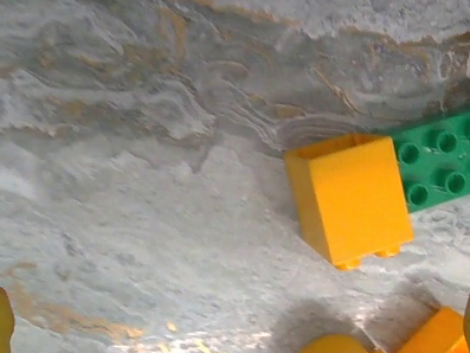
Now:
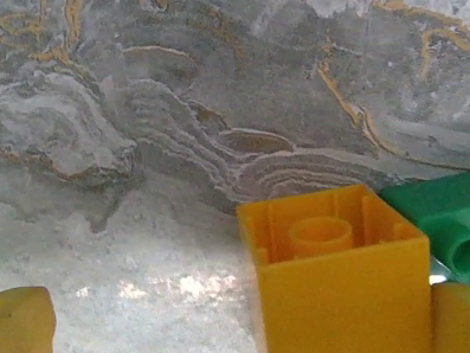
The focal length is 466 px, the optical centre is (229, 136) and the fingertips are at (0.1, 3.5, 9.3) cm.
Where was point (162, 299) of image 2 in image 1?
[236, 215]
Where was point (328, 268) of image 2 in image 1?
[343, 157]
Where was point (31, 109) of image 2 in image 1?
[156, 101]
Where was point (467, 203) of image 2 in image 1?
[406, 130]
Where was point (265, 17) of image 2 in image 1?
[282, 41]
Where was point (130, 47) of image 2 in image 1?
[210, 62]
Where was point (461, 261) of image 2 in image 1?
[407, 159]
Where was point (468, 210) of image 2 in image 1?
[407, 132]
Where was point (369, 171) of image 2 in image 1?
[351, 125]
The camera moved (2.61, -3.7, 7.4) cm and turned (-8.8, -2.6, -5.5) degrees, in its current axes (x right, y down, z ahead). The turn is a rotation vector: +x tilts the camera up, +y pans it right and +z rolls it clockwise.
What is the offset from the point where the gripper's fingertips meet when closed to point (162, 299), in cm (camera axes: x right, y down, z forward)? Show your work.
Same point in image 1: (236, 215)
Lens distortion: small
Without the rotation = (236, 215) rotated by (8.8, 2.6, 5.5) degrees = (253, 144)
Parallax in y = 144 - 299 = -155 px
Pixels from centre = 144 - 136 = 8 px
Depth = (focal length × move down - pixels from centre × move ahead) / parallax = (466 × (-3.7) - 8 × 7.4) / (-155) = (-1724.2 - 59.2) / (-155) = -1783.4 / (-155) = 11.5 cm
Right of the camera = (x - centre x) × depth / focal length = (162 - 229) × 11.5 / 466 = -1.7 cm
Down from the camera = (y - centre y) × depth / focal length = (299 - 136) × 11.5 / 466 = 4.0 cm
Offset = (right, down, depth) - fingertips = (-1.7, 4.0, 11.5) - (0.1, 3.5, 9.3) = (-1.8, 0.5, 2.2) cm
Between the fingers? no
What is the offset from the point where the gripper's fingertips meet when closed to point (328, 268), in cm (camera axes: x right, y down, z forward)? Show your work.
Same point in image 1: (343, 157)
Lens distortion: small
Without the rotation = (343, 157) rotated by (8.8, 2.6, 5.5) degrees = (367, 97)
Parallax in y = 97 - 268 = -171 px
Pixels from centre = 97 - 136 = -39 px
Depth = (focal length × move down - pixels from centre × move ahead) / parallax = (466 × (-3.7) - (-39) × 7.4) / (-171) = (-1724.2 - (-288.6)) / (-171) = -1435.6 / (-171) = 8.4 cm
Right of the camera = (x - centre x) × depth / focal length = (328 - 229) × 8.4 / 466 = 1.8 cm
Down from the camera = (y - centre y) × depth / focal length = (268 - 136) × 8.4 / 466 = 2.4 cm
Offset = (right, down, depth) - fingertips = (1.8, 2.4, 8.4) - (0.1, 3.5, 9.3) = (1.7, -1.1, -0.9) cm
Between the fingers? maybe
